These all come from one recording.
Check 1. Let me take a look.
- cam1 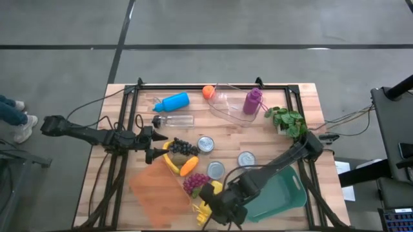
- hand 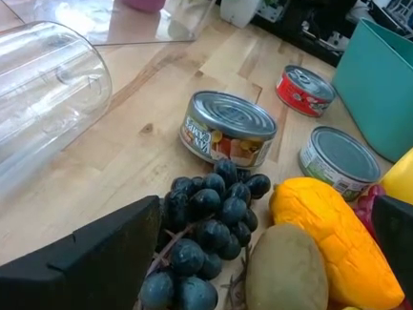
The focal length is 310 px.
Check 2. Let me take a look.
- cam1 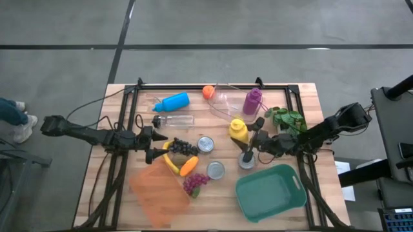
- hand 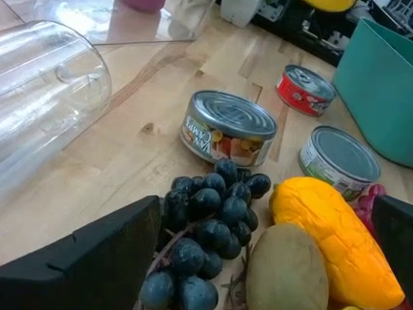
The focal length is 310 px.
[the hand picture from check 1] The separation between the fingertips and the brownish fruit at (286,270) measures 0.083 metres.
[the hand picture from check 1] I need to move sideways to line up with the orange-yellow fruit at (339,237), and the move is 0.056 metres right.
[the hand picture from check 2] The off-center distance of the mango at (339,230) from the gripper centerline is 0.057 metres right.
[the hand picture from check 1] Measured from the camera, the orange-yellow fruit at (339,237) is 0.210 metres away.
